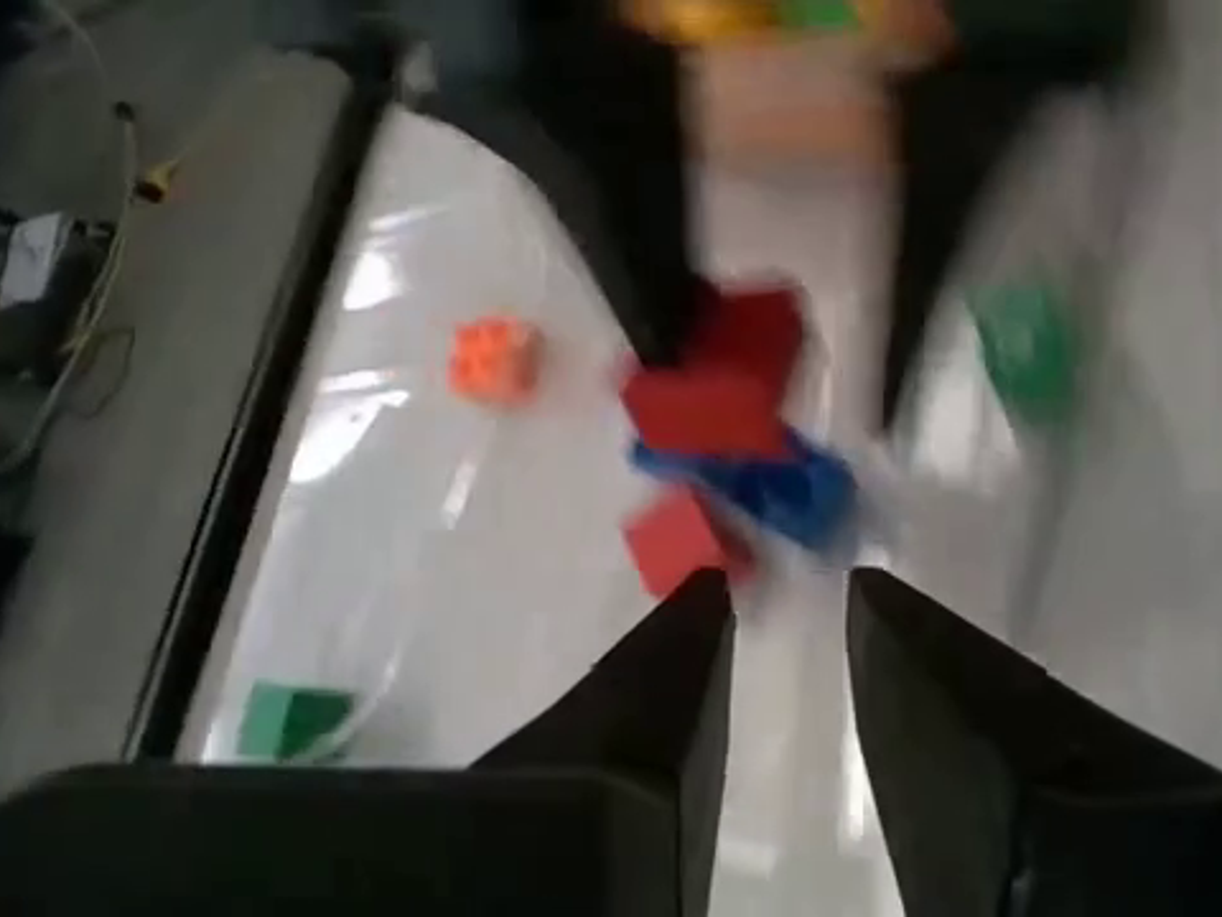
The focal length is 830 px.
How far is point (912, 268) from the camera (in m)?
0.132
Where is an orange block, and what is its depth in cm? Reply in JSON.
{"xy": [495, 342], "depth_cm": 36.5}
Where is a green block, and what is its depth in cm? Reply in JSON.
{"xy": [291, 714], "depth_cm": 33.9}
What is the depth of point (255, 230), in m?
2.348
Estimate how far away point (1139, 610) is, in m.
0.233
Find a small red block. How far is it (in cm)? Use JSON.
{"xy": [683, 543], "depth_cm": 27.2}
